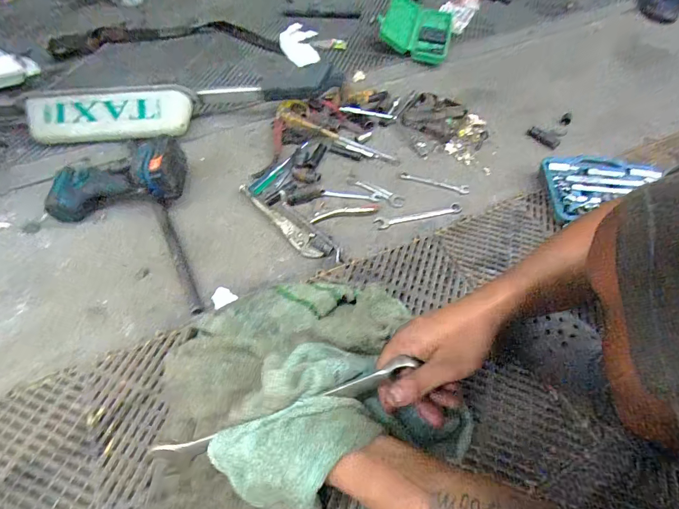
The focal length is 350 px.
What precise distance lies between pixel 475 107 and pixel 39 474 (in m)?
1.03

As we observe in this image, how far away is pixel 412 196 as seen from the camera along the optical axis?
2.396 feet

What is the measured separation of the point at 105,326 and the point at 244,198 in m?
0.33

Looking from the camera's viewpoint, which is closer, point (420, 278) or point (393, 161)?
point (420, 278)

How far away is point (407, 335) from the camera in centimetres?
31.7

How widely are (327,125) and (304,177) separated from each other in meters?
0.18

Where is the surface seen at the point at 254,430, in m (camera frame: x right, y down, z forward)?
(-0.074, 0.154, 0.309)

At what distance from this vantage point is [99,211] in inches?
26.41

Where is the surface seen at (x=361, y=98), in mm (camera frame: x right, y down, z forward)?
(52, -370, 837)

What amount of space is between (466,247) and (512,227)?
0.11m

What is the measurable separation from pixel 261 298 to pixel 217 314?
6.6cm

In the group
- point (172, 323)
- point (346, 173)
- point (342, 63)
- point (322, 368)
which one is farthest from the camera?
point (342, 63)

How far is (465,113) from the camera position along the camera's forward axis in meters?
0.84

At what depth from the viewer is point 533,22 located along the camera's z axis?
3.530 feet

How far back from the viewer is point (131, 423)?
1.567ft

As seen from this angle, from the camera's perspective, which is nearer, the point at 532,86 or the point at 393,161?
the point at 393,161

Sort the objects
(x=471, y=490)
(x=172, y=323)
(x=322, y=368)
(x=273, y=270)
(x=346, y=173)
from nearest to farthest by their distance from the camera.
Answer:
1. (x=471, y=490)
2. (x=322, y=368)
3. (x=172, y=323)
4. (x=273, y=270)
5. (x=346, y=173)

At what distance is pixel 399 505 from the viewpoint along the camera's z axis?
261 millimetres

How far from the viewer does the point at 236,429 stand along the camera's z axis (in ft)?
1.04

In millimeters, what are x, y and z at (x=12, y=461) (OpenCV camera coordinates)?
(-411, 261, 444)

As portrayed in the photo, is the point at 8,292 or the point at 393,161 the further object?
the point at 393,161

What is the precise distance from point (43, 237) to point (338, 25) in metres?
0.97

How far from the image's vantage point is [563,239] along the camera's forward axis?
362 millimetres
